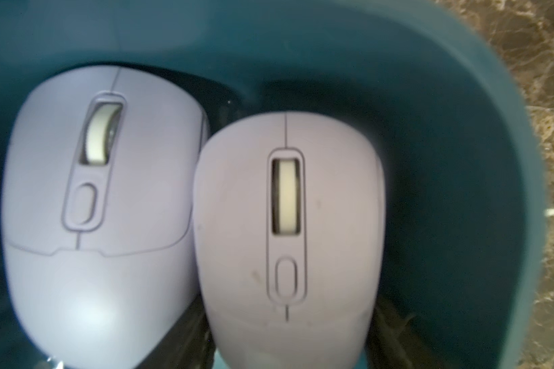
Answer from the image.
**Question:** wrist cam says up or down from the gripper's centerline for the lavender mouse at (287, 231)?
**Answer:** Move the hand up.

